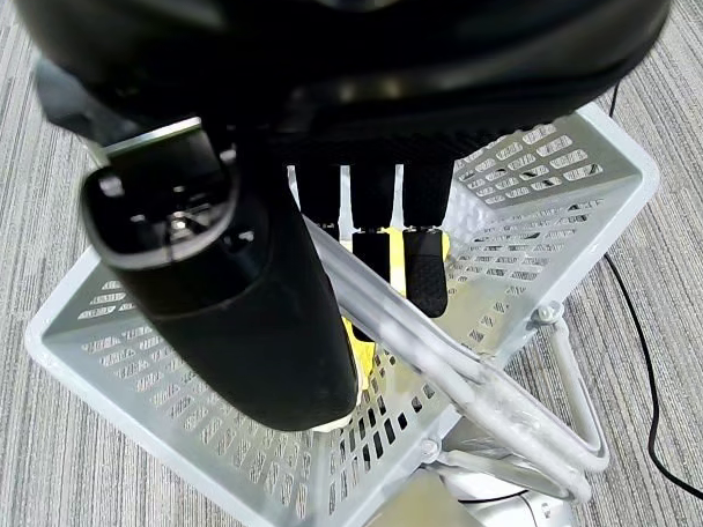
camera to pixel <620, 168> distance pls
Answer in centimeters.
Roughly 27.2 cm from the viewpoint.
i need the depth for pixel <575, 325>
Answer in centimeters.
Pixel <575, 325> sits about 58.7 cm away.
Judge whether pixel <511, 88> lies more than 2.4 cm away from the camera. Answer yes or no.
yes
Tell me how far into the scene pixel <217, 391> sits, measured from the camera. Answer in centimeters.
Its depth is about 8.0 cm.
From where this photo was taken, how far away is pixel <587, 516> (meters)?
The depth is 0.495 m.
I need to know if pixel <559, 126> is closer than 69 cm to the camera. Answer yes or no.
yes
